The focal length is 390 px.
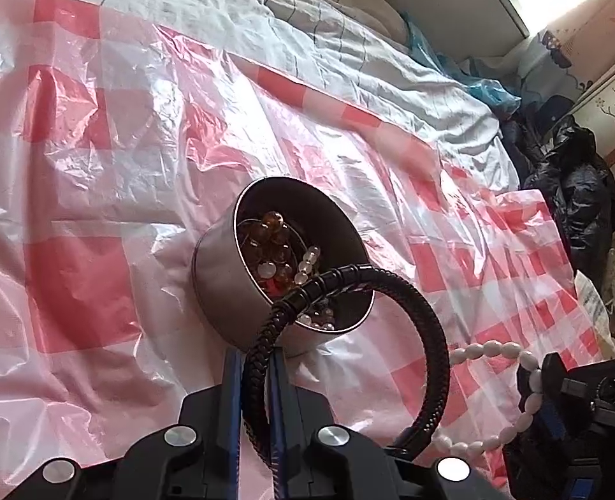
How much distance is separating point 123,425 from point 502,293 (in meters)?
0.511

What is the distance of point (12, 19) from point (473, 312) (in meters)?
0.517

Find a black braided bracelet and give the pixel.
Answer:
(433,349)

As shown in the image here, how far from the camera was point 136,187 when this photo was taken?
19.7 centimetres

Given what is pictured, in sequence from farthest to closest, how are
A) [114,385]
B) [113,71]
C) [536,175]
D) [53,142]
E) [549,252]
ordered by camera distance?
[536,175] > [549,252] > [113,71] > [53,142] > [114,385]

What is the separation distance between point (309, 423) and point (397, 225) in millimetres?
288

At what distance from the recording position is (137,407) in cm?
14.6

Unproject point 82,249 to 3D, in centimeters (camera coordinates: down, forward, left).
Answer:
(-0.1, 16.4, 10.5)

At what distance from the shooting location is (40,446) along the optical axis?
105mm

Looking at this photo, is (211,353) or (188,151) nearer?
(211,353)

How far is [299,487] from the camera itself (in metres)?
0.066

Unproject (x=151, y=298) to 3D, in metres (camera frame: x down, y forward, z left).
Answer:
(0.023, 0.179, 0.075)

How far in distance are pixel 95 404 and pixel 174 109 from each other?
0.196 meters

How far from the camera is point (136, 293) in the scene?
0.573 feet

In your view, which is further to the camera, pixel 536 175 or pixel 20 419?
pixel 536 175

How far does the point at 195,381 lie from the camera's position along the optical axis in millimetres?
174

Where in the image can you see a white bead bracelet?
(487, 352)

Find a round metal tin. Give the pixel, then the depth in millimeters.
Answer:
[232,286], 186 millimeters

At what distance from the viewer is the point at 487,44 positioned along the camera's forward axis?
1222 mm

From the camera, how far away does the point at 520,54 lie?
1.196m
